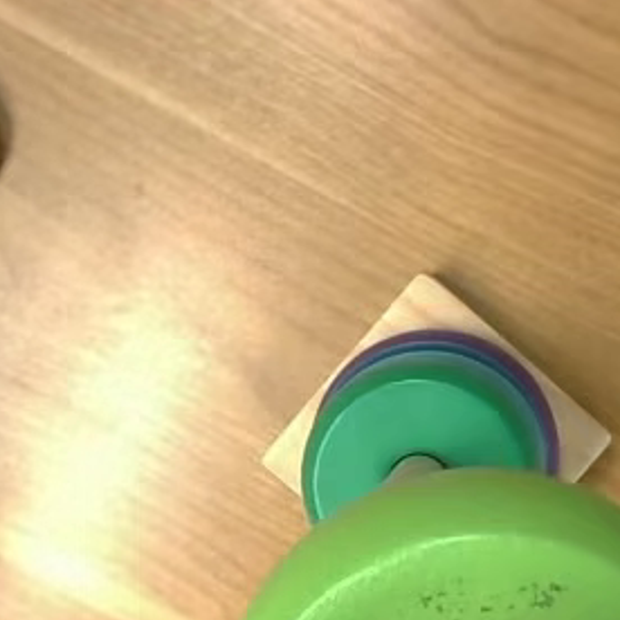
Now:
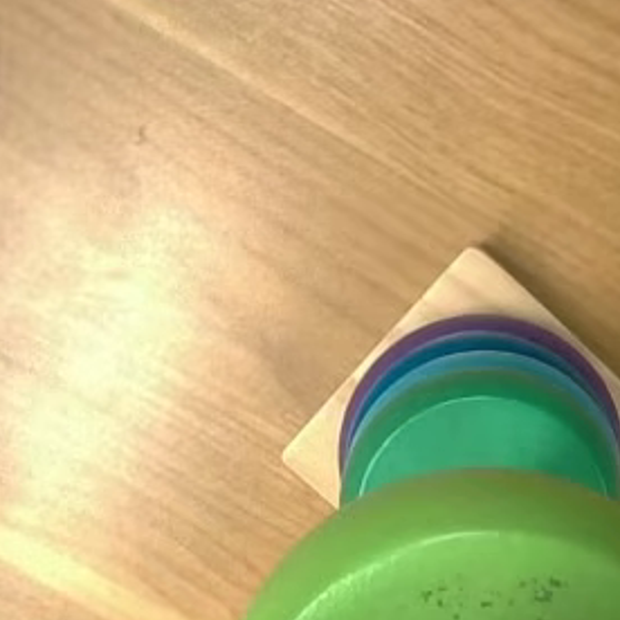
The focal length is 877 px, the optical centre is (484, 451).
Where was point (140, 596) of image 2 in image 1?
[139, 595]
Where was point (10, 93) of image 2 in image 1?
[29, 158]
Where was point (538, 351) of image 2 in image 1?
[481, 360]
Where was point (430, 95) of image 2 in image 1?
[385, 149]
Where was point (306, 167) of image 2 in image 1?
[281, 212]
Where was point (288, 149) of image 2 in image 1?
[265, 198]
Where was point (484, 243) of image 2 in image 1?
[433, 271]
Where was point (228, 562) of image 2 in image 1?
[217, 562]
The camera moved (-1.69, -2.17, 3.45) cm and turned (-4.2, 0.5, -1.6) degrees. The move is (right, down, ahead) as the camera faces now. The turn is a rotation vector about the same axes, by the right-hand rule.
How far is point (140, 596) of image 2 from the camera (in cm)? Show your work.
Same point in image 1: (139, 595)
Lens distortion: small
With the camera's turn undone = (139, 595) rotated by (4.2, -0.5, 1.6) degrees = (130, 520)
Shift in y = 520 - 596 = -76 px
Pixels from centre = 520 - 451 = 69 px
Depth = (focal length * move down - pixels from centre * move ahead) / shift = (877 * (-2.17) - 69 * 3.45) / (-76) = (-1903.09 - 238.05) / (-76) = -2141.14 / (-76) = 28.2 cm
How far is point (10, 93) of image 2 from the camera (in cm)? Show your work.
Same point in image 1: (29, 158)
Lens distortion: too large to triangulate
Estimated depth ≈ 24.8 cm
